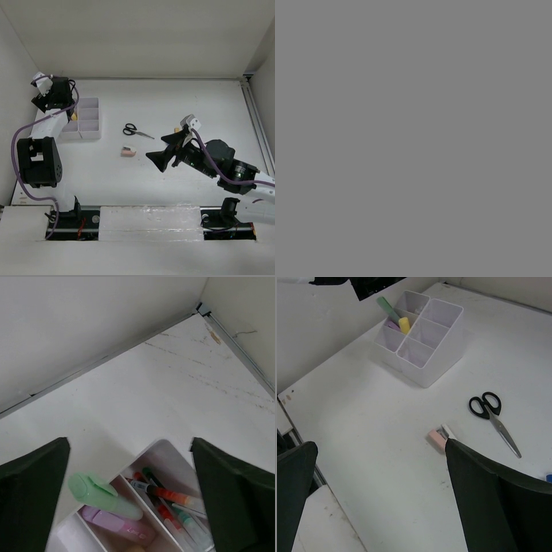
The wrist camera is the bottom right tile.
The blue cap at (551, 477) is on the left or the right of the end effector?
Right
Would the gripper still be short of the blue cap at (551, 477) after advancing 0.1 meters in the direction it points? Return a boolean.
False
